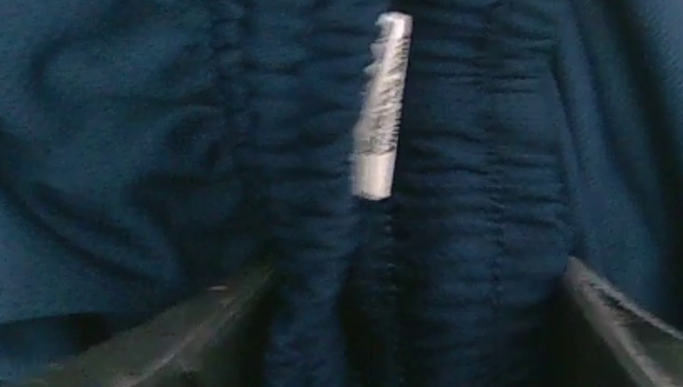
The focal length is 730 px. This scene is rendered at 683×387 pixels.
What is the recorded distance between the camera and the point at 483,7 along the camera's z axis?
4.51 inches

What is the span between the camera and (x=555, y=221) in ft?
0.393

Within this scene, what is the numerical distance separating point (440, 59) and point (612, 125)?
1.48 inches

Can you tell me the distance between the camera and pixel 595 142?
5.08 inches

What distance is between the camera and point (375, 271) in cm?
12.5

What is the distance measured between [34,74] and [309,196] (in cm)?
5.0

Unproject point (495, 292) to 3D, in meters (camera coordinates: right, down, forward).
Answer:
(0.026, 0.017, 0.120)

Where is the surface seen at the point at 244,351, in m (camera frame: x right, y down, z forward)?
(-0.015, 0.024, 0.116)

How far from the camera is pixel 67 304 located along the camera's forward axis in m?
0.135

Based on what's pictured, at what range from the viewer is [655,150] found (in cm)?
12.8

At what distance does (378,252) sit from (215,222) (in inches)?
1.15

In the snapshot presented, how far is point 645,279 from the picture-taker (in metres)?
0.130

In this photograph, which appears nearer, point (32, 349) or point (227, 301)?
point (227, 301)

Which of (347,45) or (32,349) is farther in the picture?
(32,349)

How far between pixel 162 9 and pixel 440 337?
7.1 centimetres

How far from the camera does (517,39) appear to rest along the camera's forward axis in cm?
11.7

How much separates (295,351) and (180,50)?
5.3 centimetres

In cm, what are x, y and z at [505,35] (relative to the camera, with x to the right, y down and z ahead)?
(2.7, -2.6, 11.6)

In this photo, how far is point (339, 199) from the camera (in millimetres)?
117

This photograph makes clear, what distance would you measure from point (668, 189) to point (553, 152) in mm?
26

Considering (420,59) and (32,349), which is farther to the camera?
(32,349)
